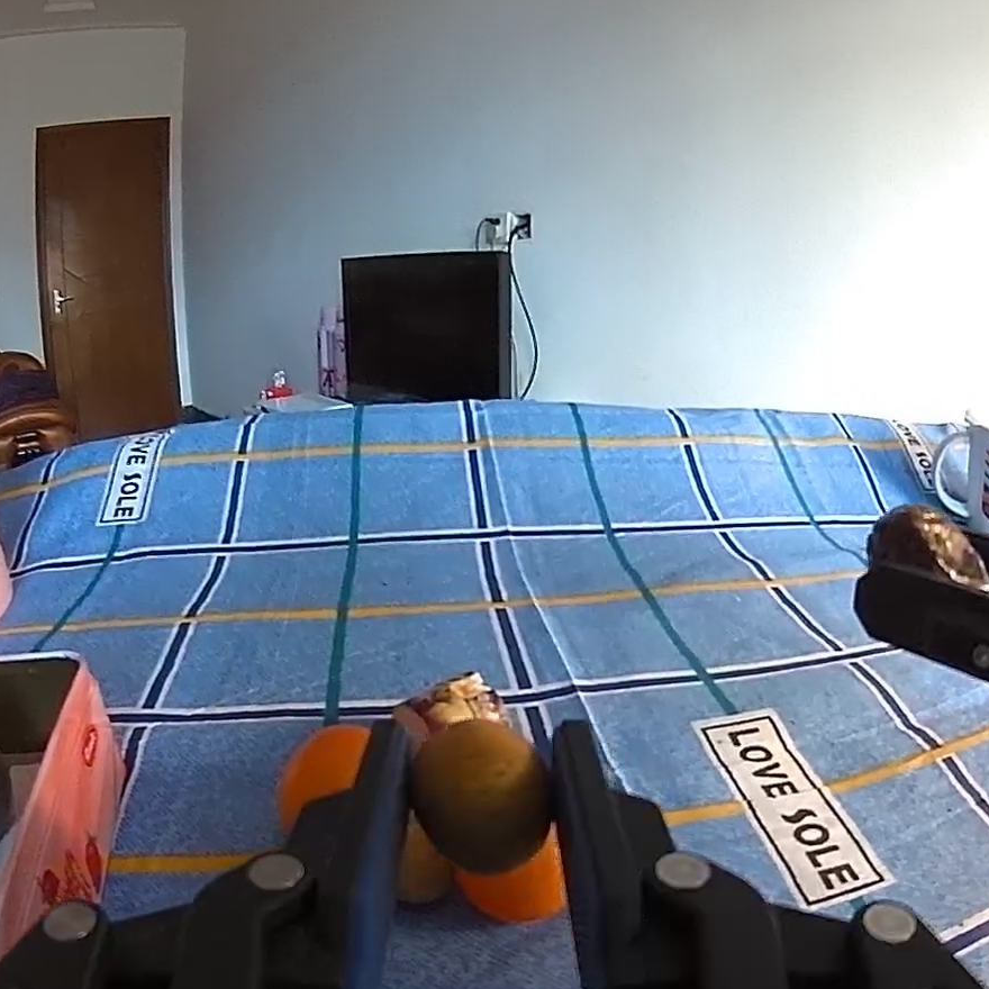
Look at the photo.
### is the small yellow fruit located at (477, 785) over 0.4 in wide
Yes

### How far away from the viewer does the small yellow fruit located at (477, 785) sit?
0.107 m

